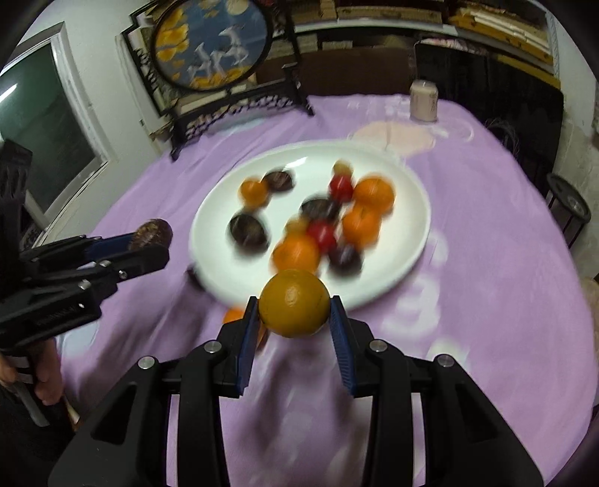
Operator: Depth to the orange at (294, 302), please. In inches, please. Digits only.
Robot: 4.2
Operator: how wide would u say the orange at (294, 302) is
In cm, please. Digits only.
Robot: 3.5
